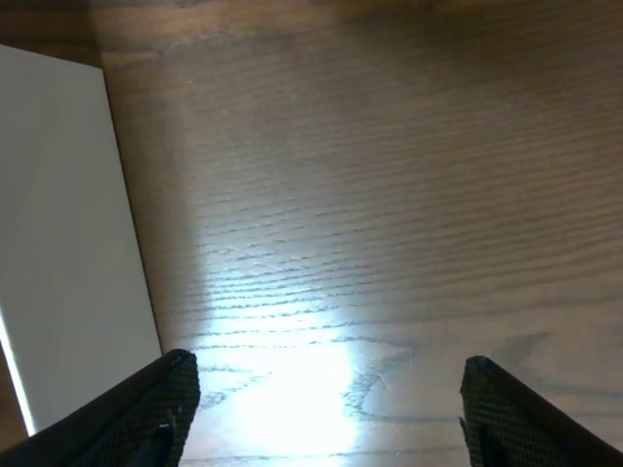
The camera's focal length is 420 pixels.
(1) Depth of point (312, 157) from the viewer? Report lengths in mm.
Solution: 219
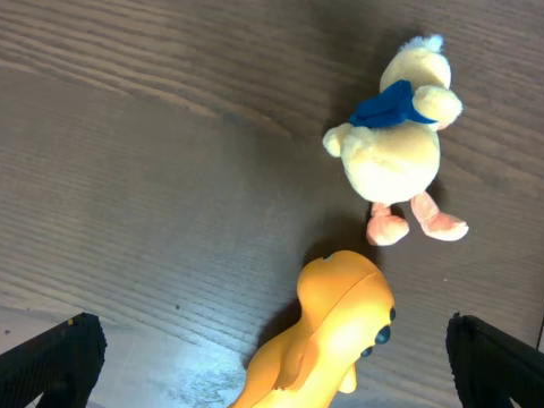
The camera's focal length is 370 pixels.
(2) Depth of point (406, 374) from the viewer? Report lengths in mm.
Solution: 289
